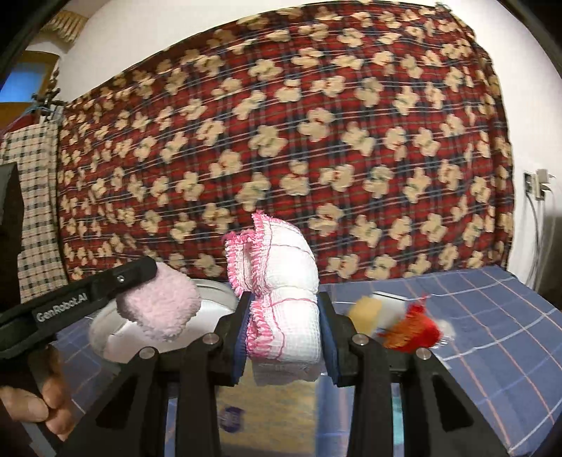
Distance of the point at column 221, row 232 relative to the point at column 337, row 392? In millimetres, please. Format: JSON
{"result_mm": 412}

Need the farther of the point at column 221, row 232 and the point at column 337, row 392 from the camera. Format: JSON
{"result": "point at column 221, row 232"}

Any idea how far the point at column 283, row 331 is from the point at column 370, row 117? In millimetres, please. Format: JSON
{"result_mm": 485}

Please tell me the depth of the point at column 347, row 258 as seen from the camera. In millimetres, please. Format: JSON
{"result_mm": 497}

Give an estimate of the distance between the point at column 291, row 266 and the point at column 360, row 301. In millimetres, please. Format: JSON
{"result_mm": 227}

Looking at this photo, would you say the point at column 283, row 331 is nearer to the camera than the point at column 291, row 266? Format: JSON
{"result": true}

